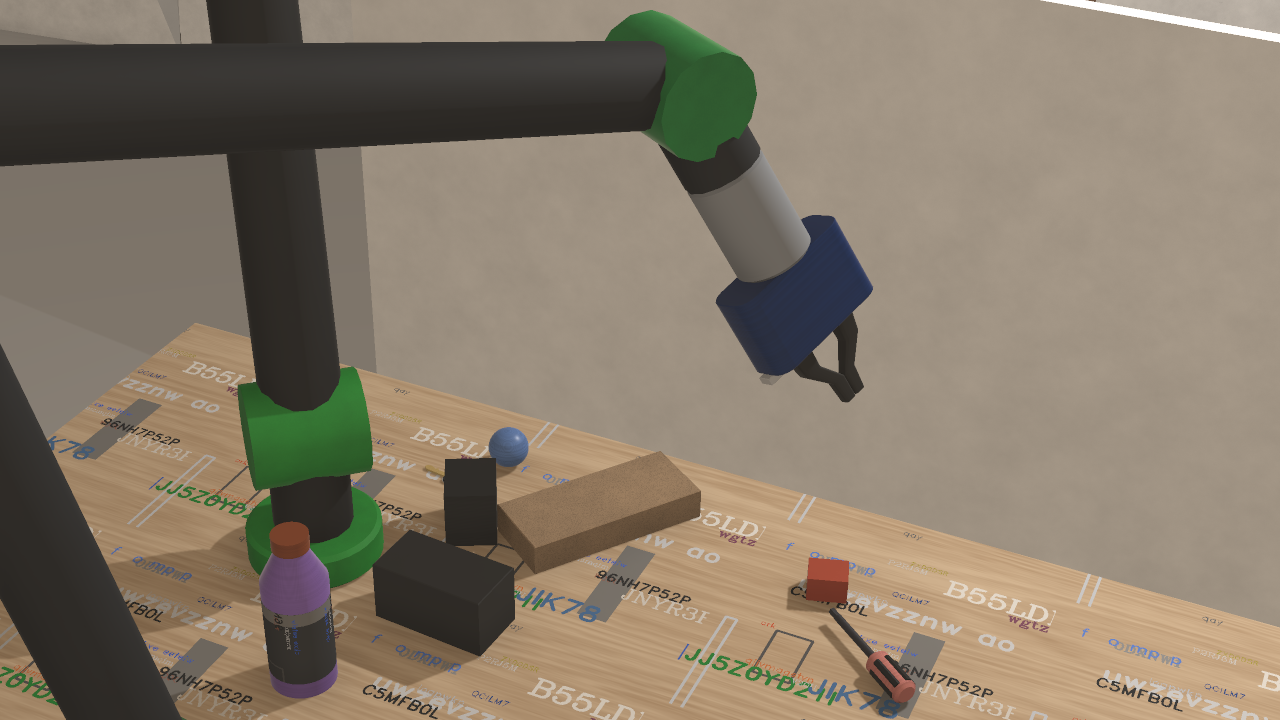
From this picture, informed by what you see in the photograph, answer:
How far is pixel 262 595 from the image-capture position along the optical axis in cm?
143.7

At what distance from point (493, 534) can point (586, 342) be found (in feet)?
1.951

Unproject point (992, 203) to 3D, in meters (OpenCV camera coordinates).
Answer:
(0.360, -0.160, 1.889)

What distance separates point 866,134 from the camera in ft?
6.271

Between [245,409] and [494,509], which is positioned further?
[494,509]

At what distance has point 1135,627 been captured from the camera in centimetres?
157.1

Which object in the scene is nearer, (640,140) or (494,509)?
(494,509)

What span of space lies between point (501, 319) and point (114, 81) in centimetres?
132.1

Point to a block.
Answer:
(827, 580)

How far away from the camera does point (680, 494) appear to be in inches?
65.61

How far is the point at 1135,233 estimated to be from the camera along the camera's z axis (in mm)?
1839

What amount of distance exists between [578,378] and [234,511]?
2.099 ft

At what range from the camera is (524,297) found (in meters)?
2.213

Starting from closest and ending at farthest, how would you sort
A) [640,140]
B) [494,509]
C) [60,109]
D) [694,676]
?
[60,109] < [694,676] < [494,509] < [640,140]

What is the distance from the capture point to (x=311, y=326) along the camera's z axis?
1504 millimetres

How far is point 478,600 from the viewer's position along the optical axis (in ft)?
4.913

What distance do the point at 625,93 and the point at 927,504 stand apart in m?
1.042

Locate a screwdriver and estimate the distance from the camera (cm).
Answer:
(881, 666), 149.3 cm

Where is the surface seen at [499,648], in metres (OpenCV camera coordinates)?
(-0.116, 0.239, 1.534)
